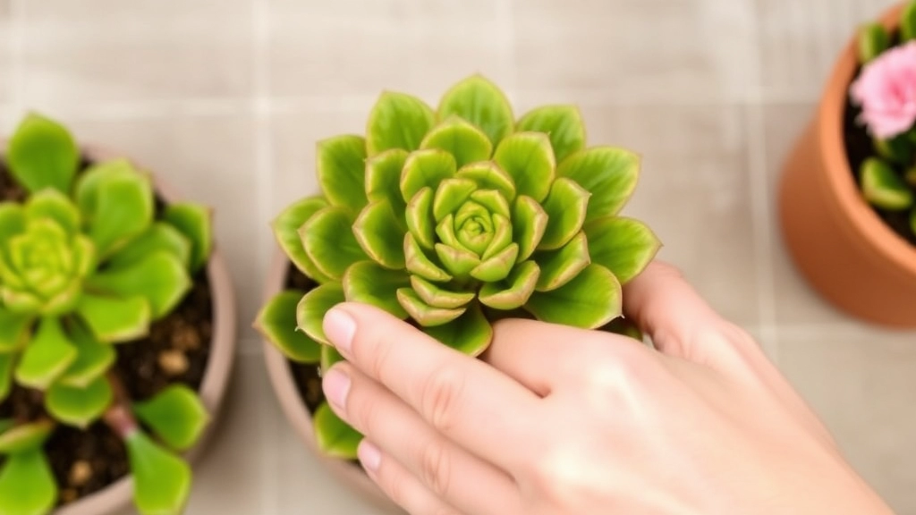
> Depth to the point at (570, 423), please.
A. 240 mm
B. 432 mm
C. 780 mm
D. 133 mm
B
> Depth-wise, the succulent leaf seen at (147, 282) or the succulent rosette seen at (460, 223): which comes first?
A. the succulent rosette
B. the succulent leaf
A
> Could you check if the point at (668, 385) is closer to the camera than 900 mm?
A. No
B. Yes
B
